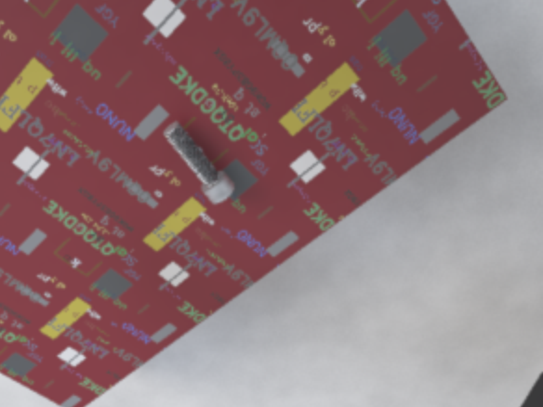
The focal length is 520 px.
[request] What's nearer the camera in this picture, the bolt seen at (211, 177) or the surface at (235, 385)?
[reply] The bolt seen at (211, 177) is closer.
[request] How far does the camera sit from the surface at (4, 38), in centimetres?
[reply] Looks like 11.9 cm.
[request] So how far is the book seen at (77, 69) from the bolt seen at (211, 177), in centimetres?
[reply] That's roughly 4.1 cm.
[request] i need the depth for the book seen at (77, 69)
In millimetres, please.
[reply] 125 mm, roughly.
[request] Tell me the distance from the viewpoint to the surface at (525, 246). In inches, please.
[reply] Close to 8.1 in.
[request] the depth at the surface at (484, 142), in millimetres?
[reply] 183 mm, roughly.
